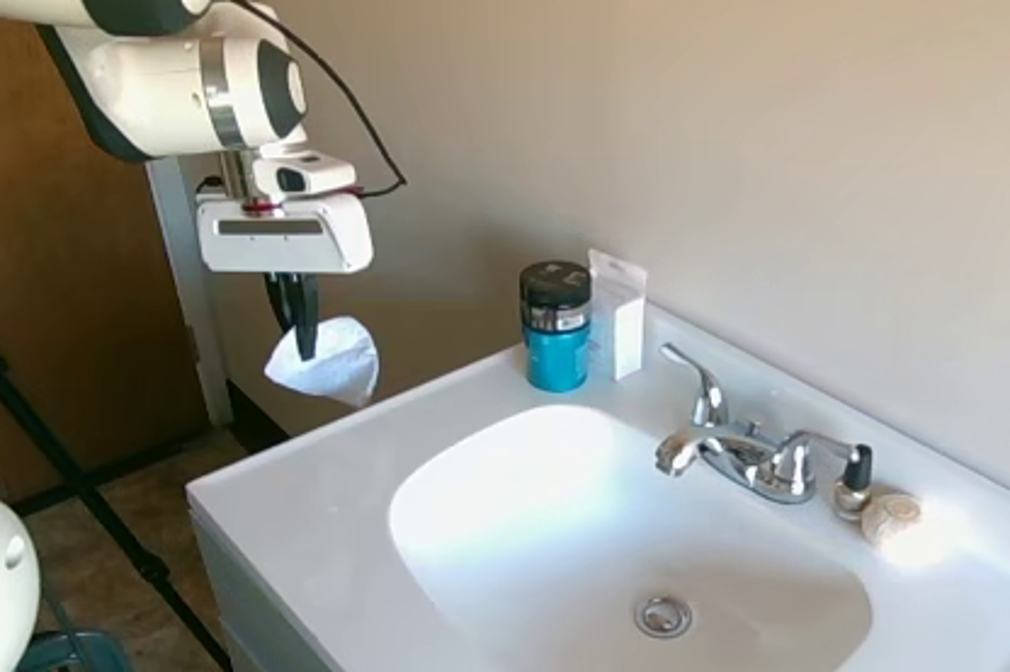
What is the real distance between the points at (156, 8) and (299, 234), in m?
0.49
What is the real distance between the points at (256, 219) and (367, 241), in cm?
12.0
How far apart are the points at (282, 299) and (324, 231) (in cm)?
10.8
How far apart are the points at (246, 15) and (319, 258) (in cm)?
22.6
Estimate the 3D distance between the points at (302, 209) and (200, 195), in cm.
15.5
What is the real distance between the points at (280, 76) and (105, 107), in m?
0.14
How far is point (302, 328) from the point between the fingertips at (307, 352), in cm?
3.5
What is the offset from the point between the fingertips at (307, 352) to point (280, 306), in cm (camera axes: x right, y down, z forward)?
-2.0, -4.7, -2.4
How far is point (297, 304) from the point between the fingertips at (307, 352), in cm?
6.0
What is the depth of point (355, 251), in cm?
92.4
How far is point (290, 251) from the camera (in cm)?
94.6
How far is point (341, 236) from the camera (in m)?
0.91
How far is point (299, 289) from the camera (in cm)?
97.0
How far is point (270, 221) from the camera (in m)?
0.95
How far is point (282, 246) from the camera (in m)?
0.95
